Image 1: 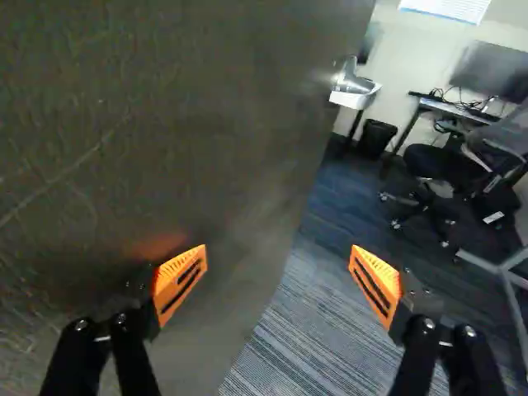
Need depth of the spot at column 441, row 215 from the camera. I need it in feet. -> about 5.8 feet
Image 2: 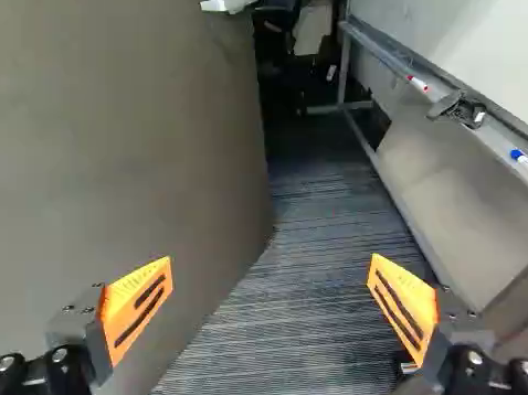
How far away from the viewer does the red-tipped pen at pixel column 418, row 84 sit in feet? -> about 3.1 feet
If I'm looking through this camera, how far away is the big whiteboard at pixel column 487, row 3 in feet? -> about 2.3 feet
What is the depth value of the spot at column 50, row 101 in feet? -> about 1.4 feet
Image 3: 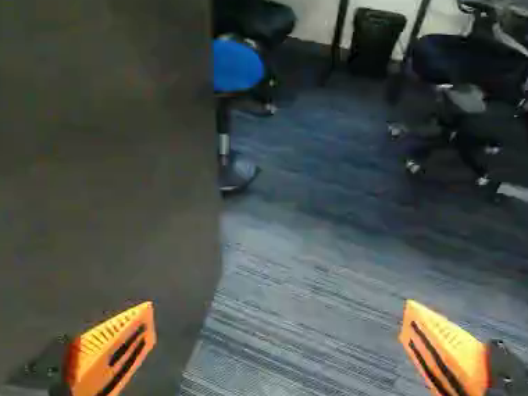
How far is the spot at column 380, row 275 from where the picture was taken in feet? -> about 4.3 feet
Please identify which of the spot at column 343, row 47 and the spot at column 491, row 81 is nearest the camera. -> the spot at column 491, row 81
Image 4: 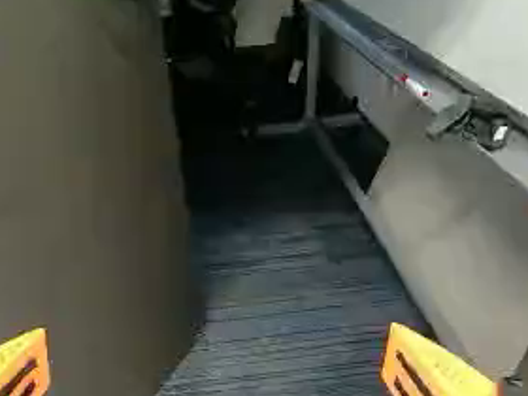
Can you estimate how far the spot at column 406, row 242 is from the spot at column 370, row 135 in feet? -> about 2.8 feet
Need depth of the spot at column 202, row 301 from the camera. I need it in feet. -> about 4.5 feet
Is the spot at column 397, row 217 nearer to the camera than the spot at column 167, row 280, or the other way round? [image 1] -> the spot at column 167, row 280
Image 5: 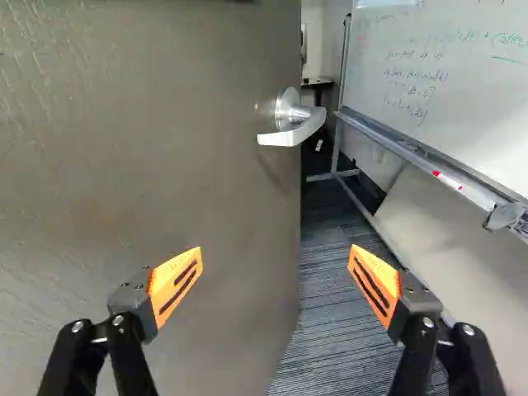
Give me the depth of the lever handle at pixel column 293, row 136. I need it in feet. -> about 1.0 feet
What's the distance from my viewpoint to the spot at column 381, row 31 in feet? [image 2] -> about 4.3 feet
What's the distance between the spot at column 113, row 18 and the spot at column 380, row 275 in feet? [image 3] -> about 4.0 feet
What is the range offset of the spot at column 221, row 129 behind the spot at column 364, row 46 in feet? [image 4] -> about 3.5 feet
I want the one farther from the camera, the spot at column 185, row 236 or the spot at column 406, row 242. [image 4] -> the spot at column 406, row 242
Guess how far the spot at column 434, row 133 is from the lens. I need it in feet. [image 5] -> about 2.6 feet
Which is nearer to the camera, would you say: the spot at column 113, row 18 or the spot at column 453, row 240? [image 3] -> the spot at column 113, row 18
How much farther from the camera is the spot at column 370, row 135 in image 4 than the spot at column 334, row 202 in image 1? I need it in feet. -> 1.9 feet
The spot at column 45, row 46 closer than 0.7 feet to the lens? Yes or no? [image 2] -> no
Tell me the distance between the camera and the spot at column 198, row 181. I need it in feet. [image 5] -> about 0.8 feet
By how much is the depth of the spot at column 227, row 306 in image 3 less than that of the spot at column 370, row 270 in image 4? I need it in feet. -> 1.5 feet
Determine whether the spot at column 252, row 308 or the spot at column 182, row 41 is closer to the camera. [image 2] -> the spot at column 182, row 41
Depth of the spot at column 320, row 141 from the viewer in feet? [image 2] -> about 6.4 feet
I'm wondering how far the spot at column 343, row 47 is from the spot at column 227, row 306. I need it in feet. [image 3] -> about 8.2 feet
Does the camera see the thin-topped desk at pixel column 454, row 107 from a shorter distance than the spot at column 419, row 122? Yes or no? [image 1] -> yes
